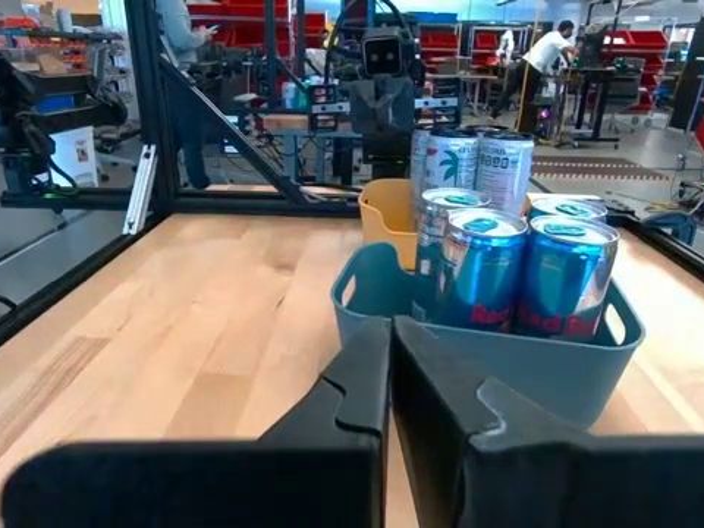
How much farther off is the spot at pixel x=415, y=163 than the spot at pixel x=286, y=336?

The spot at pixel x=415, y=163 sits 119 millimetres further back.

camera to the spot at pixel x=587, y=415 distance pls

It's roughly 302 millimetres from the lens.

distance camera the spot at pixel x=480, y=503

Estimated at 59 millimetres.

How far off is the spot at pixel x=615, y=333 from whoever took this picture?

Around 312 millimetres.

How far does the spot at pixel x=156, y=313 lie from the point of view of this shot?

Roughly 471 millimetres from the viewpoint.

is the camera less than 400 millimetres away from the spot at pixel x=627, y=273
Reply YES or NO.

NO

For the log: distance between the spot at pixel x=627, y=273 and the spot at pixel x=156, y=313?

About 543 millimetres apart.

